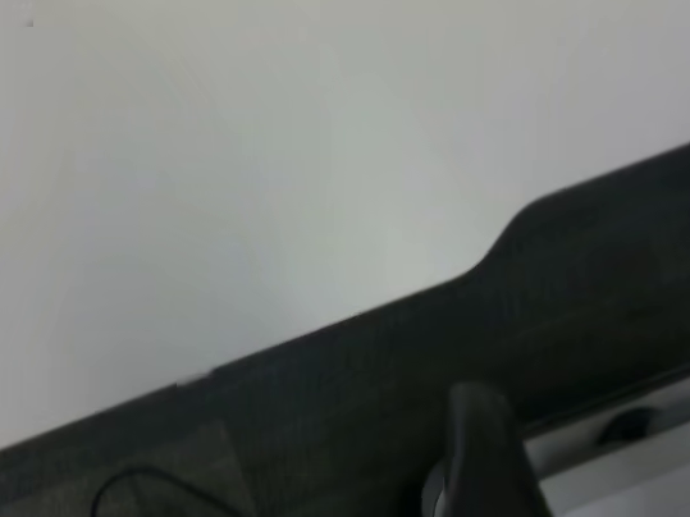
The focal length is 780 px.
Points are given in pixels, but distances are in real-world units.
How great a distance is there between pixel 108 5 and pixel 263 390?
819 millimetres

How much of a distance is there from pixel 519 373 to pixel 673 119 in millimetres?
846

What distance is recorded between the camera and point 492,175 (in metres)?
0.453

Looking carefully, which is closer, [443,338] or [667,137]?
[667,137]

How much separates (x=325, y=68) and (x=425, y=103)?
0.061 metres

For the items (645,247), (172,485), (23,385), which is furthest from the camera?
(645,247)

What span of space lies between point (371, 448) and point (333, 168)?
2.712ft

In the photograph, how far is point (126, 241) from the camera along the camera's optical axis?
17.34 inches

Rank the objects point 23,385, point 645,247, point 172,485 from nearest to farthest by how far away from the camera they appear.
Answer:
point 23,385
point 172,485
point 645,247

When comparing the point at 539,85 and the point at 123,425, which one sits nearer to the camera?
the point at 539,85

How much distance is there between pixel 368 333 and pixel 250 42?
2.649 ft

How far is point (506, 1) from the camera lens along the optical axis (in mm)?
463

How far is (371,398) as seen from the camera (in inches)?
47.58

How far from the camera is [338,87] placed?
0.455 meters

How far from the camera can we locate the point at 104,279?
43.8cm

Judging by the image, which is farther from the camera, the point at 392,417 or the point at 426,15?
the point at 392,417

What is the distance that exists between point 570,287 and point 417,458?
37.2 cm

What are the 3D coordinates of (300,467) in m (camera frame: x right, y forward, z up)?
(-0.068, 1.186, -0.317)

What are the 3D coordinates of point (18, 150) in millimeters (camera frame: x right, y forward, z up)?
(-184, 443, 61)

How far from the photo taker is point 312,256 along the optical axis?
0.444 metres

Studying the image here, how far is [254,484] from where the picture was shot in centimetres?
117.6

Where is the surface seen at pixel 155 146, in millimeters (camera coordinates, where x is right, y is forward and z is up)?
(-108, 447, 64)

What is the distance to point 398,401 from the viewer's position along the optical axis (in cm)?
121.3
